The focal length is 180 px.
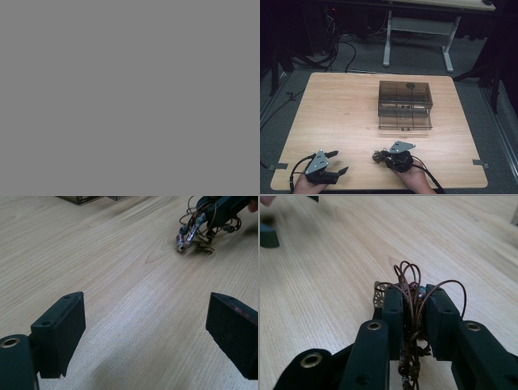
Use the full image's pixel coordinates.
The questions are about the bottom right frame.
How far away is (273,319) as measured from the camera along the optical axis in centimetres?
15.3

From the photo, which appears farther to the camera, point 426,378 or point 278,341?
point 278,341

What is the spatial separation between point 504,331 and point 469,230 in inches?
4.46

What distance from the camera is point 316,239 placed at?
20.7 cm

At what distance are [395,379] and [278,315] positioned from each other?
117 mm

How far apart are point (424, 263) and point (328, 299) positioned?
9.3cm

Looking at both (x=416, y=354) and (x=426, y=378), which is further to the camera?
(x=426, y=378)

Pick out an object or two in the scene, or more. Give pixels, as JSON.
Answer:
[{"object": "beaded cord bracelet", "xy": [411, 286]}]

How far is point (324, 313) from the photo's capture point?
0.150 m

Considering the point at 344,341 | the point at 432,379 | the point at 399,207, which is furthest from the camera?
the point at 399,207

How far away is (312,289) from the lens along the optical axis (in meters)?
0.166

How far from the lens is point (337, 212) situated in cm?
23.2

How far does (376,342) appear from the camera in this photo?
0.205 feet

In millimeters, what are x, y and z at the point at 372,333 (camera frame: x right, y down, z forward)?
(-6, 15, 68)

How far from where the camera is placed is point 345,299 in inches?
6.06

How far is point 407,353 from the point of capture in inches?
3.50

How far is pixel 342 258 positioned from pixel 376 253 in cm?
3.5

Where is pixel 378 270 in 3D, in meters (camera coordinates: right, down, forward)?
(-0.010, -0.021, 0.167)
